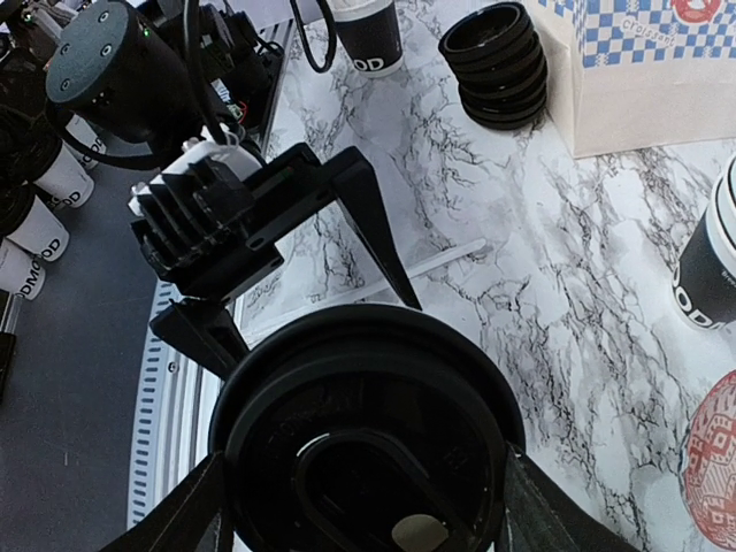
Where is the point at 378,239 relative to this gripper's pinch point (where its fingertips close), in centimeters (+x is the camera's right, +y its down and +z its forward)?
(0.8, -6.8, 9.3)

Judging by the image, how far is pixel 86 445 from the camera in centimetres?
34.7

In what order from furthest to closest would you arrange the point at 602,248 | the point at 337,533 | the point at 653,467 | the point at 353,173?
the point at 602,248 > the point at 653,467 > the point at 353,173 > the point at 337,533

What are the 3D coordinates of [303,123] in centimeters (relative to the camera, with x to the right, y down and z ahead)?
(-6.7, -18.2, 45.5)

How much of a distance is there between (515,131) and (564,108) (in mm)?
56

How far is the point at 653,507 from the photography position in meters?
0.188

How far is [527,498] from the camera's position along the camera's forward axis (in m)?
0.068

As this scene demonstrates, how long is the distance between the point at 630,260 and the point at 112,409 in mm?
521

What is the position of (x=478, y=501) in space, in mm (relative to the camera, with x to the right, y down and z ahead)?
(30, 56, 84)

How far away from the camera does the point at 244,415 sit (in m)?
0.086

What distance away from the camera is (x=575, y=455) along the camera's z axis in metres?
0.225

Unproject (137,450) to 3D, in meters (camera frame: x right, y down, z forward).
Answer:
(-0.220, 0.176, 0.326)

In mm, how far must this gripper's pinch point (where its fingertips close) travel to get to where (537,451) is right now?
200

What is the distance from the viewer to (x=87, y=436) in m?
0.351

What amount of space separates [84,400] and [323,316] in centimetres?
44.3

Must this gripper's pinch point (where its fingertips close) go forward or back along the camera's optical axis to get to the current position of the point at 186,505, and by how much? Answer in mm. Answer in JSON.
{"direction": "back", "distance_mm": 28}

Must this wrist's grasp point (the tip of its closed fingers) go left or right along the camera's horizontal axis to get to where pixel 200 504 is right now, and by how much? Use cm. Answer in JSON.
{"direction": "left", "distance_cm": 3.4}

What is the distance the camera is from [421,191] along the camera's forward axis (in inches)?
14.09

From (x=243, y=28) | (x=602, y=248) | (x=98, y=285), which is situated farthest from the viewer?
(x=98, y=285)

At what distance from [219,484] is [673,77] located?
0.401 meters

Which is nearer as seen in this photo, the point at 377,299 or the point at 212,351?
the point at 212,351

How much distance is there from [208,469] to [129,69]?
0.163 meters

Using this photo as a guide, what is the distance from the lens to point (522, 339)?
0.273 metres

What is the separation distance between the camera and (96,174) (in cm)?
59.2

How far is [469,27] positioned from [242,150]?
281 millimetres

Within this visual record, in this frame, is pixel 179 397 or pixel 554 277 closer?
pixel 554 277
